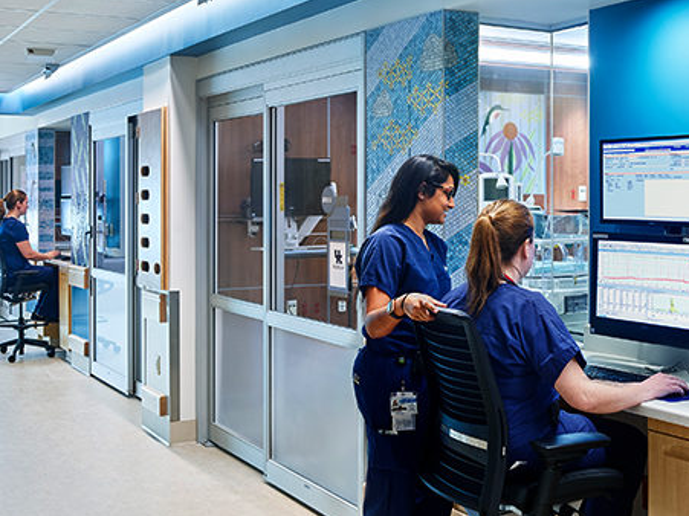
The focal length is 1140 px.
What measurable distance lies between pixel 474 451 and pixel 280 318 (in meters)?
2.57

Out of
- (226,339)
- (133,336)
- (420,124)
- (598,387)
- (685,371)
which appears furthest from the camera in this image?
(133,336)

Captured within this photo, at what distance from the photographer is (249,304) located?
5.89 metres

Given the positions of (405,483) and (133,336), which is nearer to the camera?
(405,483)

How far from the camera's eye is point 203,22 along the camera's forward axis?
601 cm

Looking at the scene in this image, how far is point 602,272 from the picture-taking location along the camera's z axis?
11.9 feet

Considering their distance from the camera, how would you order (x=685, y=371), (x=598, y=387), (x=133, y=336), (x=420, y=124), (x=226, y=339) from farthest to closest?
(x=133, y=336) > (x=226, y=339) > (x=420, y=124) > (x=685, y=371) > (x=598, y=387)

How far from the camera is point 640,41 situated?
374cm

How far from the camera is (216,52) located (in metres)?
6.19

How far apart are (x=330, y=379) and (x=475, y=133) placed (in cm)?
138

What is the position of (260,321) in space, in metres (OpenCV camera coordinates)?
(-0.41, 0.32, 5.79)

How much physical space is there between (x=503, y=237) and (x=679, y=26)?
1051 mm

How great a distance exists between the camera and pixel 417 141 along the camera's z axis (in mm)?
4181

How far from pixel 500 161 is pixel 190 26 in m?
2.44

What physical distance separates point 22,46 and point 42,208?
8.29 feet

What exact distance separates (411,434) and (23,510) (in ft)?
8.02

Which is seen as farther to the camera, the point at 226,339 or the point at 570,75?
the point at 226,339

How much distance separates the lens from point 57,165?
10.2 metres

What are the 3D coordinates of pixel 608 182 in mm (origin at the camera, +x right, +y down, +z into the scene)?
(860, -247, 3663)

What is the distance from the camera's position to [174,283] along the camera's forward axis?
6.49 metres

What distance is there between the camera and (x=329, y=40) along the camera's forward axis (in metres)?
4.91

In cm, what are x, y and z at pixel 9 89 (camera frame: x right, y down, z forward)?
(-307, -156, 1116)

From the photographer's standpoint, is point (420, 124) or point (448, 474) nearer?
point (448, 474)
